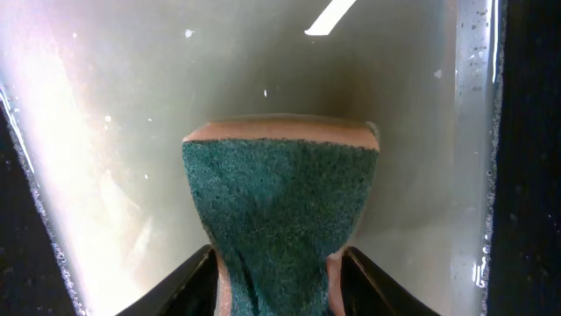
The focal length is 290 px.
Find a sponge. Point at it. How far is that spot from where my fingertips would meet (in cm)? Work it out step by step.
Where the fingertips would meet: at (277, 261), depth ≈ 9.5 cm
Sponge: at (281, 171), depth ≈ 7.6 cm
Ahead = object depth − fingertip depth = 7.6 − 9.5 = -1.9 cm
Right of the fingertips ≈ 0.1 cm
Down from the fingertips ≈ -3.1 cm
Distance = √(ahead² + right² + down²) = √((-1.9)² + 0.1² + (-3.1)²) = 3.6 cm
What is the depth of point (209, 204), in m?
0.082
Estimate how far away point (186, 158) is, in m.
0.080
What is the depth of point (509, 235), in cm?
9.2
